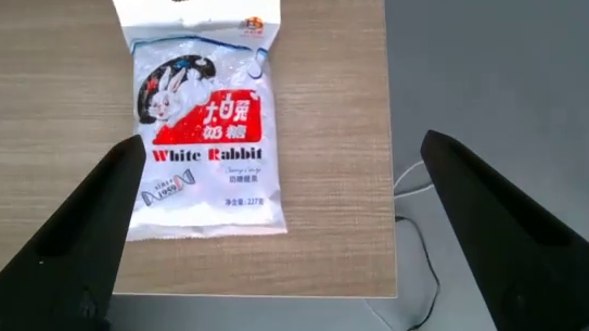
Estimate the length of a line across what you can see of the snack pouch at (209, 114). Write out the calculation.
Physical size ≈ 11.6 cm
Endpoints: (135, 116), (273, 113)
Apparent size = √((273 - 135)² + (116 - 113)²) = 138 px
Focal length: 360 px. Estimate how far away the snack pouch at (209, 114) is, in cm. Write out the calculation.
Distance = focal length × physical size / apparent size = 360 × 11.6 / 138 = 30.3 cm
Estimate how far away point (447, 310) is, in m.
0.999
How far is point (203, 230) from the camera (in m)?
0.300
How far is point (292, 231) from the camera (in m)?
0.311
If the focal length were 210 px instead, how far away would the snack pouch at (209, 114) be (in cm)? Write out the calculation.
Distance = focal length × physical size / apparent size = 210 × 11.6 / 138 = 17.7 cm
